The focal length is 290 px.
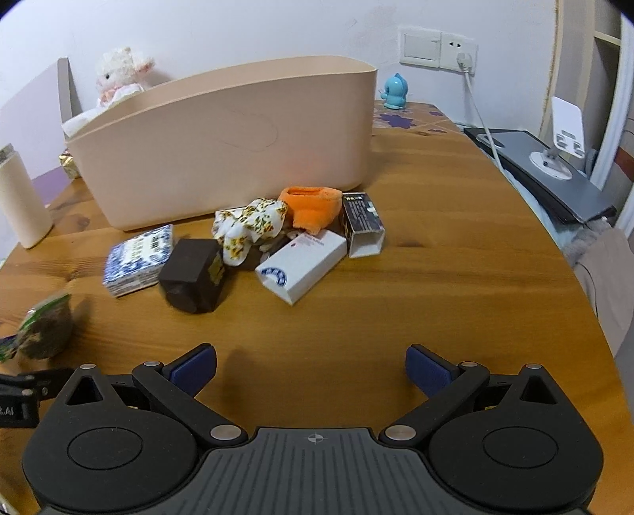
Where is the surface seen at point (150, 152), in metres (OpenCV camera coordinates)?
(-0.131, -0.101, 0.196)

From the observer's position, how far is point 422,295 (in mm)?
191

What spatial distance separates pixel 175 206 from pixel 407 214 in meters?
0.211

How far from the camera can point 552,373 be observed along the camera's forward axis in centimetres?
13.8

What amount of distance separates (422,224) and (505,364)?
0.451 feet

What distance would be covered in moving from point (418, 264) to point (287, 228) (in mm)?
100

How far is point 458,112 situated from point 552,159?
241mm

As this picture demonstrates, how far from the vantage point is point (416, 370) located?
12.1 centimetres

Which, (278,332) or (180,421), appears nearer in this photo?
(180,421)

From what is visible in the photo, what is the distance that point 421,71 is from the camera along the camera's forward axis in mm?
483

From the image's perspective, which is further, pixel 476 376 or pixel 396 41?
pixel 396 41

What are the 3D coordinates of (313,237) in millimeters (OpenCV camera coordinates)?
(-1, -28, 210)

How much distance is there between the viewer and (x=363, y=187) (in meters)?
0.285

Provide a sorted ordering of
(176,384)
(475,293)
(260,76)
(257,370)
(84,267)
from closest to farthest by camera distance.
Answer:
(176,384) → (257,370) → (475,293) → (84,267) → (260,76)

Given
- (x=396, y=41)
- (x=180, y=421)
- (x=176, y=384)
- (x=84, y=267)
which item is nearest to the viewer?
(x=180, y=421)

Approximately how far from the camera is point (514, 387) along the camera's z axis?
0.068 meters

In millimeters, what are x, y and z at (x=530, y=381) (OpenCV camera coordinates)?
(69, 33, 72)

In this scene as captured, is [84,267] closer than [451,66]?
Yes

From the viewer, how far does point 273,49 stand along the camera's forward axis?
0.466 metres

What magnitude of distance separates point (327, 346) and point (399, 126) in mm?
395

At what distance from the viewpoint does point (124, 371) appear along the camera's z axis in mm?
161

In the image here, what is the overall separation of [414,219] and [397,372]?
0.145 metres

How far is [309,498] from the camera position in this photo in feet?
0.130
